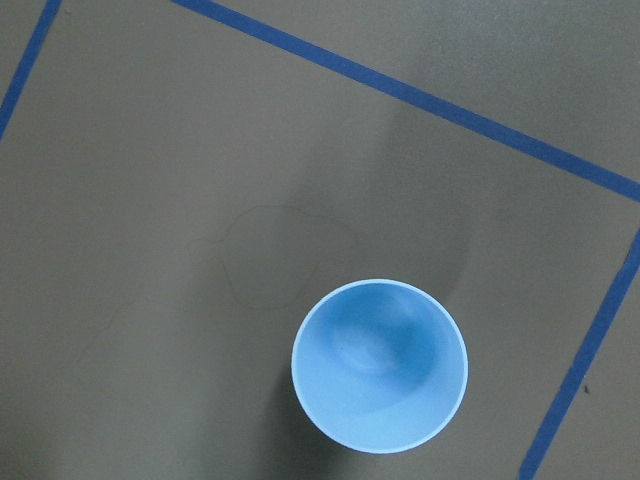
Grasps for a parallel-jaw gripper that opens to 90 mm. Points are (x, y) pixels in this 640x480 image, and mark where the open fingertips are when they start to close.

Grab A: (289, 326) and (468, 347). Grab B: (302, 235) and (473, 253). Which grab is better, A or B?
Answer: A

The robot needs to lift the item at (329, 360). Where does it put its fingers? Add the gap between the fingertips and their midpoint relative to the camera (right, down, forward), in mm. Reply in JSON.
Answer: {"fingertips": [[287, 356], [468, 342]], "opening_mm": 90, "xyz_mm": [28, 56, 231]}

